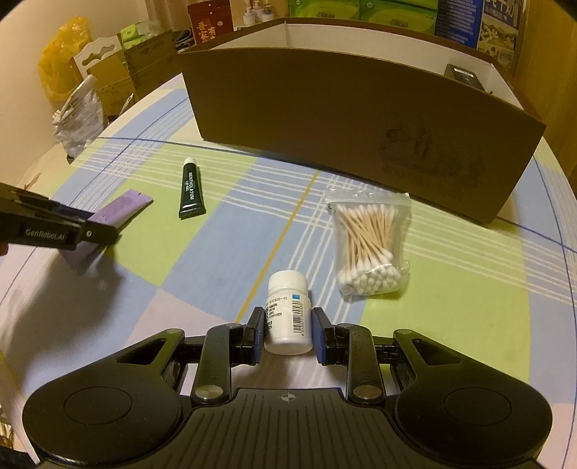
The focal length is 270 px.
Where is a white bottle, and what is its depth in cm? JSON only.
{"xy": [289, 318], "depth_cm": 13.0}
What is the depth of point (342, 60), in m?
0.159
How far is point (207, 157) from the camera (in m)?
0.288
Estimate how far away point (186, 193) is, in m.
0.240
